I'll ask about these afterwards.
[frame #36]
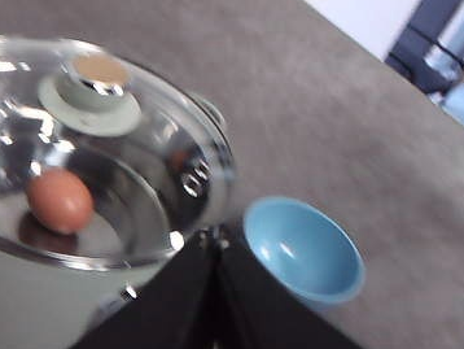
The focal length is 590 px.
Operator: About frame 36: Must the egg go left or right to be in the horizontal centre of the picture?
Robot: right
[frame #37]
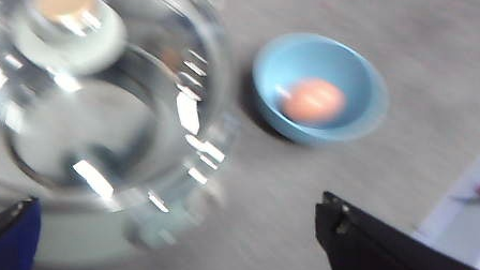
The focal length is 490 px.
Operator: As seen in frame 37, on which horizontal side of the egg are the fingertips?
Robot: left
